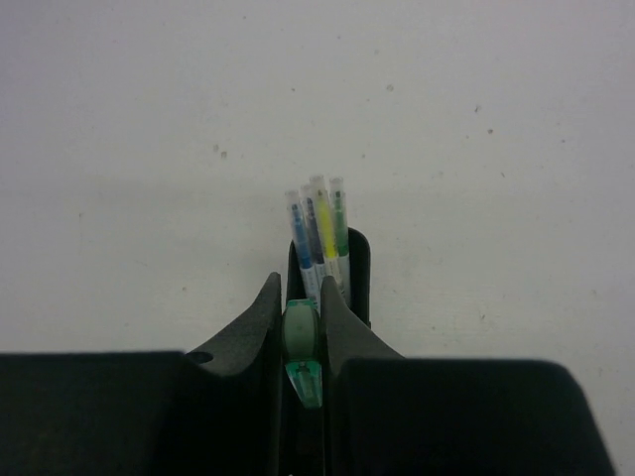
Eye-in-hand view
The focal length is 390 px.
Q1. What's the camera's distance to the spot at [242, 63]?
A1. 40.5 cm

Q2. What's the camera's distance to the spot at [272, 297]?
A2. 13.3 cm

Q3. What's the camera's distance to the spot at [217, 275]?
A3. 34.0 cm

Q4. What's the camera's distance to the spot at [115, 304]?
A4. 33.3 cm

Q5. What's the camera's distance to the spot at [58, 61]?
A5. 40.7 cm

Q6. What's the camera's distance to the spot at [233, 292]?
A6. 33.5 cm

